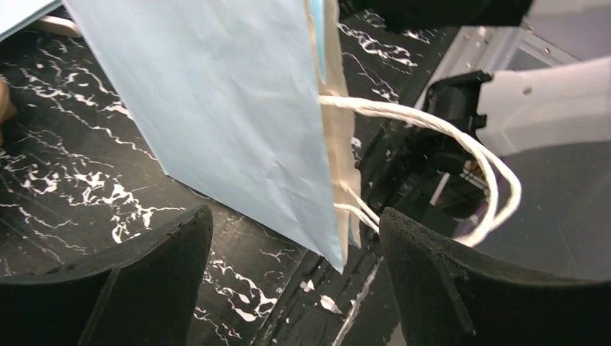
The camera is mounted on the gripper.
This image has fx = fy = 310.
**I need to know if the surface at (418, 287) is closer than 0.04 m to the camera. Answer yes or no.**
No.

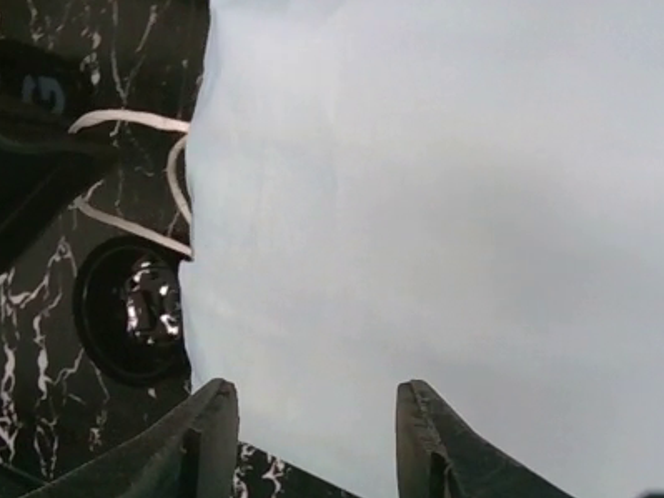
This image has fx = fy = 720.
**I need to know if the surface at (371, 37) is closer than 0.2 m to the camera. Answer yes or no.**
No.

